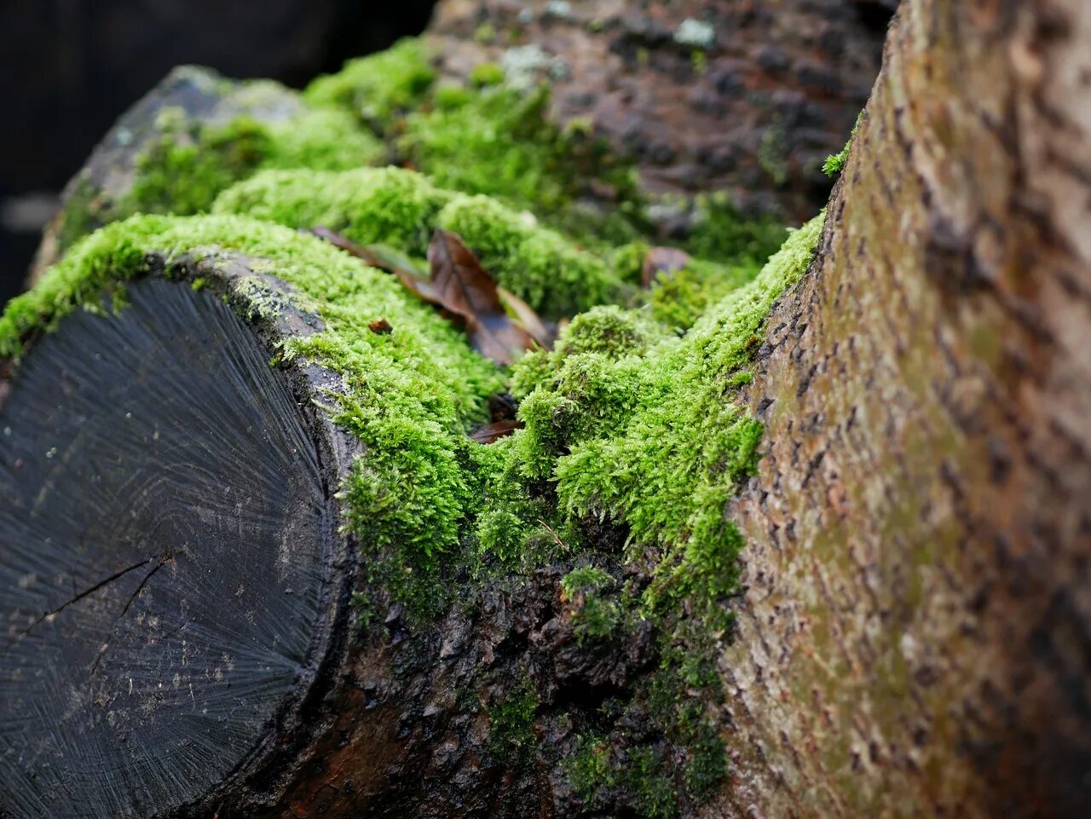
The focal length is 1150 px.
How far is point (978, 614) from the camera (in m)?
0.280
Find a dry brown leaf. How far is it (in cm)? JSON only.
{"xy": [474, 299], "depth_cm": 45.9}
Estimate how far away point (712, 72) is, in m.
0.557
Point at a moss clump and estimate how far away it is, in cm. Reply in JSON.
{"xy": [416, 221], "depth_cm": 49.1}
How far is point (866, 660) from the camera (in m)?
0.302
